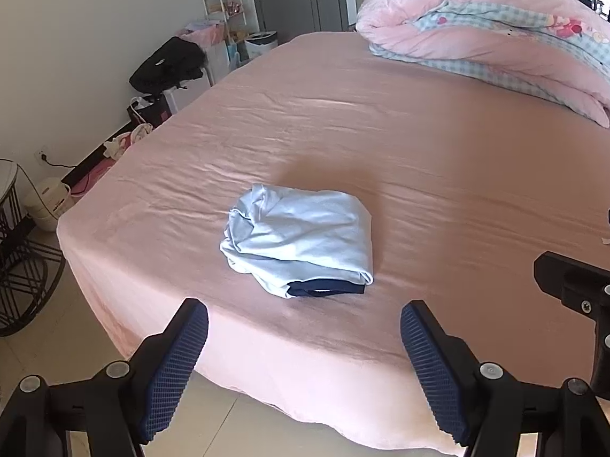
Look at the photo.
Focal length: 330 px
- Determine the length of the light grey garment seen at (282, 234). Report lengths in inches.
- ~7.5 inches
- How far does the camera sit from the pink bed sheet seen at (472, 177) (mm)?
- ~540 millimeters
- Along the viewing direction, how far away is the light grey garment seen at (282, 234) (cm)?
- ~40.3 centimeters
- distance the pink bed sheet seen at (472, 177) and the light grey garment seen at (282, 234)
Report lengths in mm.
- ~371 millimeters
